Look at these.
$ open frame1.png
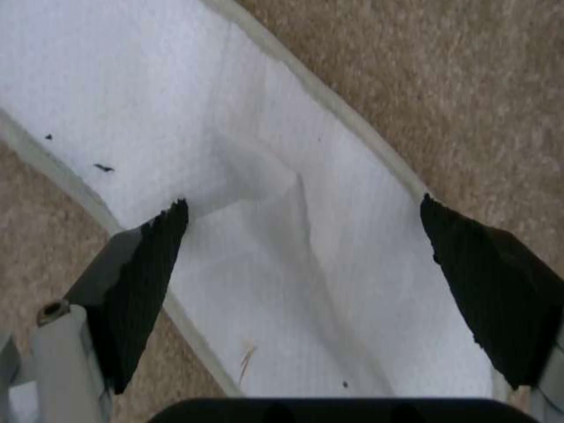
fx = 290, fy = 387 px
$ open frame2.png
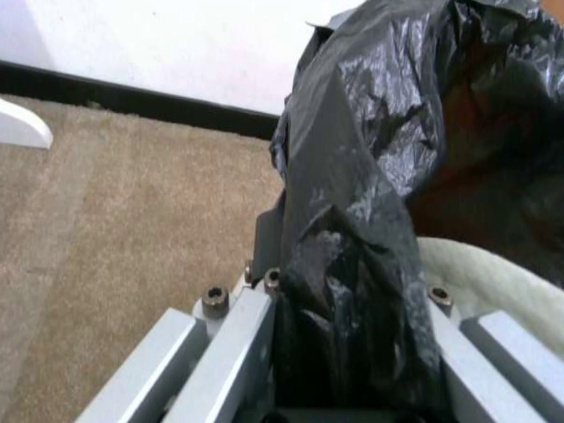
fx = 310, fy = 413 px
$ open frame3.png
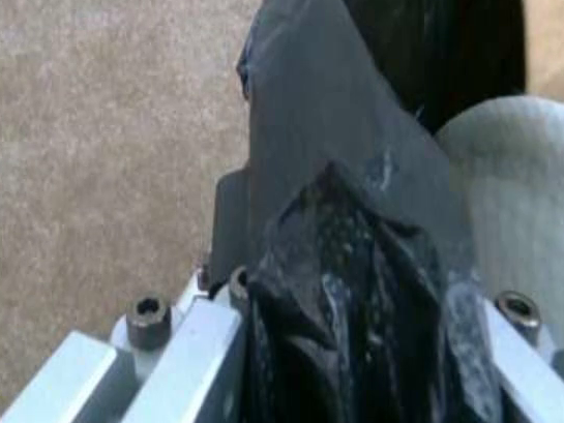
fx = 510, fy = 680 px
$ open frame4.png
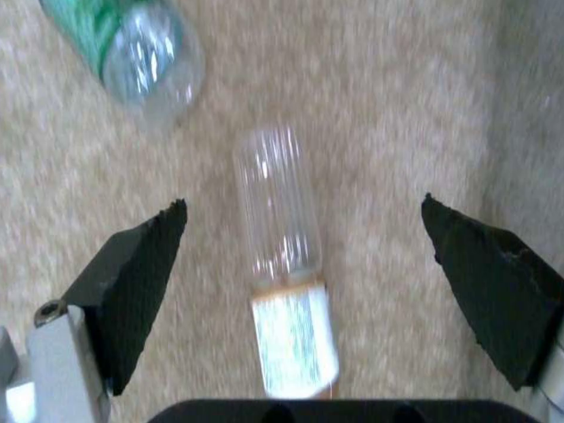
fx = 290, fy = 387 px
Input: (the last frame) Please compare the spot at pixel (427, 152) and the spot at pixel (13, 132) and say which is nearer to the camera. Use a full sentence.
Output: Of the spot at pixel (427, 152) and the spot at pixel (13, 132), the camera is closer to the spot at pixel (13, 132).
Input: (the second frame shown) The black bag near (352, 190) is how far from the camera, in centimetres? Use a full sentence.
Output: From the lens, the black bag near (352, 190) is about 8.3cm away.
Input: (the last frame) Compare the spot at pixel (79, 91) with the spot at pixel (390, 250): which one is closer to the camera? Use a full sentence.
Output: Of the two, the spot at pixel (79, 91) and the spot at pixel (390, 250), the one nearest the camera is the spot at pixel (79, 91).
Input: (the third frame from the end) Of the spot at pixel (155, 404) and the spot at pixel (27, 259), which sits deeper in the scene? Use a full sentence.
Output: Ranking the spot at pixel (155, 404) and the spot at pixel (27, 259) by depth, the farther comes out as the spot at pixel (27, 259).
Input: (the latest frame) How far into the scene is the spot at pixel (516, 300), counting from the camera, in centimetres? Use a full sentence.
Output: The distance from the camera to the spot at pixel (516, 300) is 7.9cm.
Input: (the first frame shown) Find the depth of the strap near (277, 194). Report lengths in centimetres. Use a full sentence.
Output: Seen from the camera, the strap near (277, 194) lies at a depth of 13.0cm.
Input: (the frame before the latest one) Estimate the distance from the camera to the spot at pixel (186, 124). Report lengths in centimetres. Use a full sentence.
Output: The camera is separated from the spot at pixel (186, 124) by 49.7cm.
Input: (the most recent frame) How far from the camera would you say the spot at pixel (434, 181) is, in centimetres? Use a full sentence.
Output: The spot at pixel (434, 181) appears at a camera distance of 27.8cm.
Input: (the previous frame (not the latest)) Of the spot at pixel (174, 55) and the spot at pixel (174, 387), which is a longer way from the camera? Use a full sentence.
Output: Of the spot at pixel (174, 55) and the spot at pixel (174, 387), the one farther from the camera is the spot at pixel (174, 55).
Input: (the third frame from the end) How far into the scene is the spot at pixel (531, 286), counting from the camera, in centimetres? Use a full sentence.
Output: The spot at pixel (531, 286) lies at roughly 12.1cm from the camera.
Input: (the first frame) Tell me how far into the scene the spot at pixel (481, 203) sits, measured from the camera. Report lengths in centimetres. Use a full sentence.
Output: The camera sees the spot at pixel (481, 203) at a depth of 14.1cm.
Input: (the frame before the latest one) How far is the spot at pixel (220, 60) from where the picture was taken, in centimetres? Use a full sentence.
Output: The spot at pixel (220, 60) appears at a camera distance of 53.6cm.
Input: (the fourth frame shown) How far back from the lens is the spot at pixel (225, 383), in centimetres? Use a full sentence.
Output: As far as I can tell, the spot at pixel (225, 383) is 21.6cm from the camera.
